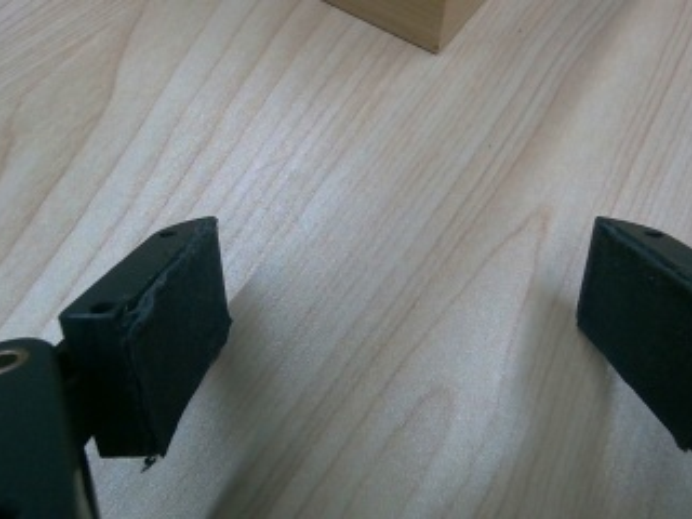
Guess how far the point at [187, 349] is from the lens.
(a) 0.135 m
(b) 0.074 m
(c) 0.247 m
b

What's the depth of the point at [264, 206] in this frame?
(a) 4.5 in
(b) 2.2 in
a

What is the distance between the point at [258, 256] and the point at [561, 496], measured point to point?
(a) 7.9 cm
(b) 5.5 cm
a

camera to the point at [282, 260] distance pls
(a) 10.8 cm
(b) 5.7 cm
a

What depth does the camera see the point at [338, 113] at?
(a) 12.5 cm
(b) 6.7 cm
a

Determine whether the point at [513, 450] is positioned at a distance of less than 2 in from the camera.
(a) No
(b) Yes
a

